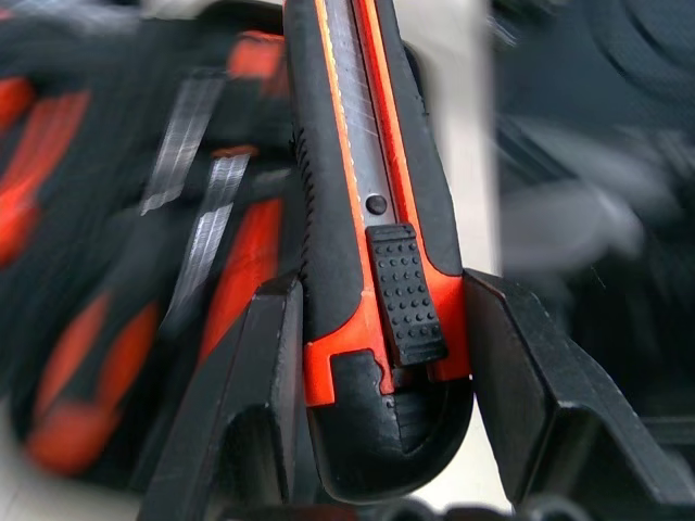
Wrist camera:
In camera coordinates, the spot at x=124, y=459 has a depth of 133 millimeters.
In camera coordinates, the spot at x=476, y=79 has a depth of 290 millimeters.
In camera coordinates, the spot at x=467, y=37 has a depth of 310 millimeters.
In camera coordinates, the spot at x=179, y=163 has a depth of 190 millimeters.
In camera coordinates, the spot at x=548, y=421 has a depth of 61 millimeters.
